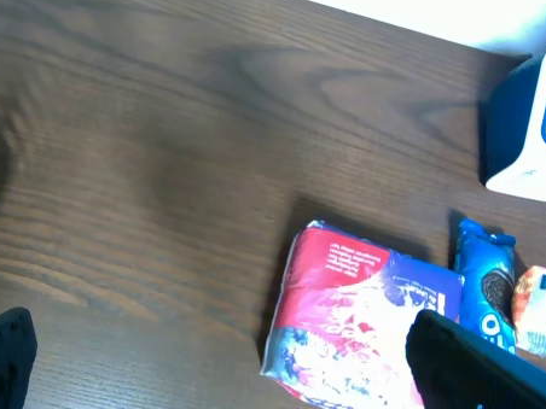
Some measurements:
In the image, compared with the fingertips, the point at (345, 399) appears lower.
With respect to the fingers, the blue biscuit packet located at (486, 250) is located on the right.
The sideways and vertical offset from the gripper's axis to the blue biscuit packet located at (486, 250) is 23 cm to the right and 12 cm down.
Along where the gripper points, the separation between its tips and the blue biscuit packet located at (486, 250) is 21 cm.
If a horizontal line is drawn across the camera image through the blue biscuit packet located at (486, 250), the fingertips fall below it.
